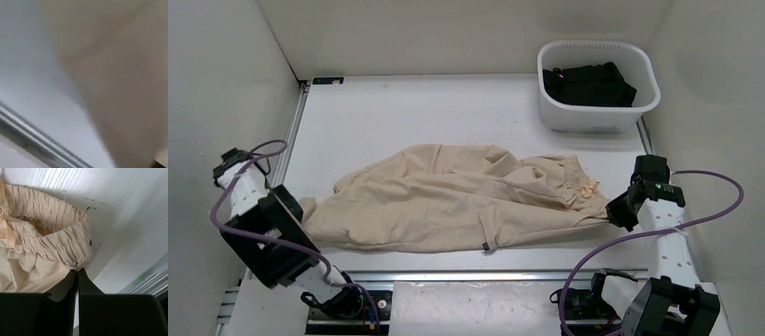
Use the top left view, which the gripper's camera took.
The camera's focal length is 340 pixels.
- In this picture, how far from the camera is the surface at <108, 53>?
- Approximately 163 millimeters.
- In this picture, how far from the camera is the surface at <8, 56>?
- Approximately 206 millimeters.
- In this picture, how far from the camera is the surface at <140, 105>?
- Approximately 162 millimeters.
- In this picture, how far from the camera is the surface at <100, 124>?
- Approximately 165 millimeters.
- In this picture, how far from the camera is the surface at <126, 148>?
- Approximately 161 millimeters.
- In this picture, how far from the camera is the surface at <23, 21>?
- Approximately 189 millimeters.
